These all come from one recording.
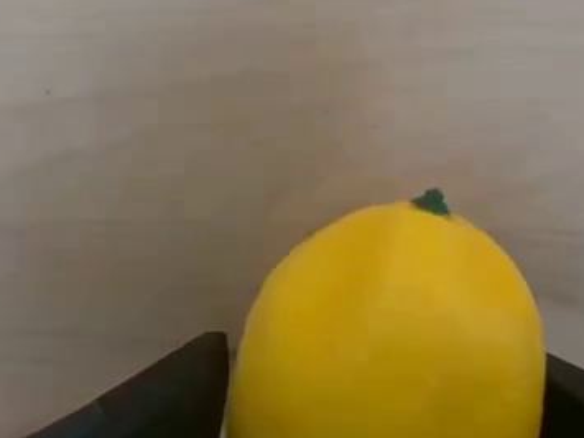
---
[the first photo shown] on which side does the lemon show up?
Right.

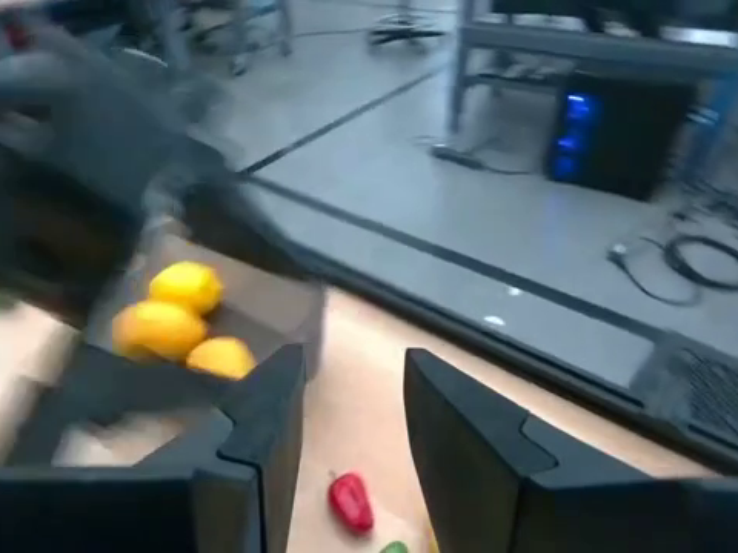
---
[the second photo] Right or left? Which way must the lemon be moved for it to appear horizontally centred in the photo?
Right.

